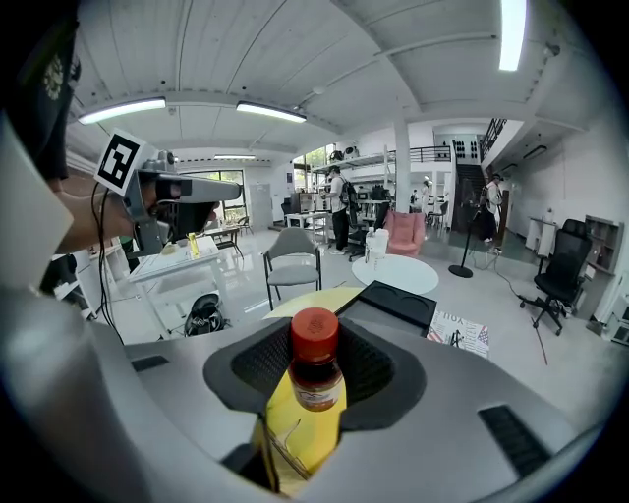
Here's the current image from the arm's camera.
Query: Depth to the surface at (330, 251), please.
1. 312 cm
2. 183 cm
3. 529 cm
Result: 1. 312 cm
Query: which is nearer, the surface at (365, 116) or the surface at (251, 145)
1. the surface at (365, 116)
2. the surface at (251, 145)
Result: 1. the surface at (365, 116)
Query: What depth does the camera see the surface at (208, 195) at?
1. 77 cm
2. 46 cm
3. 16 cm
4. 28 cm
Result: 3. 16 cm
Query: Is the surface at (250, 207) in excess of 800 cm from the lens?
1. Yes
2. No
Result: 2. No
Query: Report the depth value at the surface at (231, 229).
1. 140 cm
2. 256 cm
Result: 2. 256 cm
